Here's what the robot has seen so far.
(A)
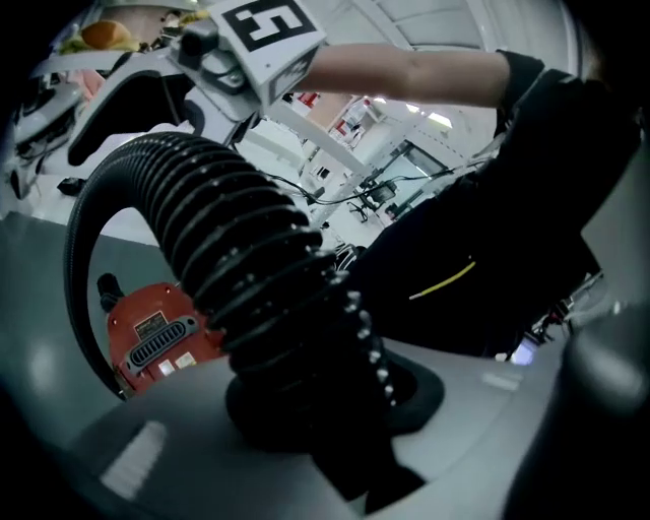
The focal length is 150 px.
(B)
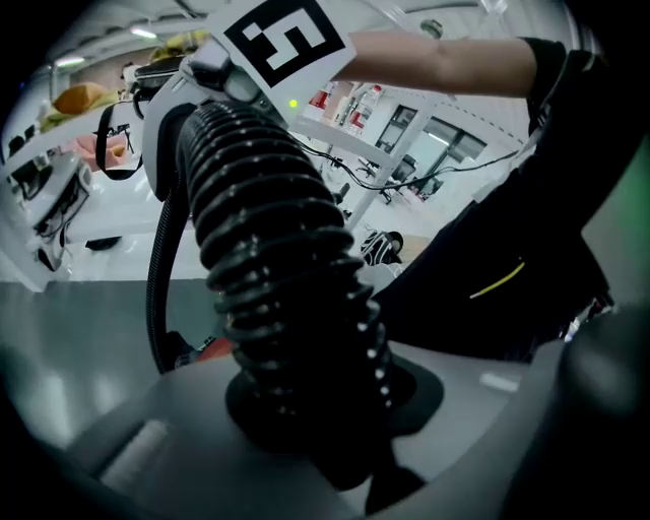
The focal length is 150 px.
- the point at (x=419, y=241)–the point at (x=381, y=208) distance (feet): 3.2
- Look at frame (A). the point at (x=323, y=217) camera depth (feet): 2.5
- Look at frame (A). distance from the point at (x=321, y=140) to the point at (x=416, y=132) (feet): 15.9
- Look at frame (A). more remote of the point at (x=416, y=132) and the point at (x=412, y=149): point at (x=412, y=149)
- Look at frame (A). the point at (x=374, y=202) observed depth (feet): 11.3
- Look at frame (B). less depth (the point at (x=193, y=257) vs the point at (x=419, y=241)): point at (x=193, y=257)
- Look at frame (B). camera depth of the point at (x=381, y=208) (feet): 9.4
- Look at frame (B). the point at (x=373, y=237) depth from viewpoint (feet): 5.3
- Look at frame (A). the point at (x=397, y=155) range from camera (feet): 13.7
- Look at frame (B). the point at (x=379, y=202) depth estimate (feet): 10.0
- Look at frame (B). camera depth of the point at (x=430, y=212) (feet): 10.0
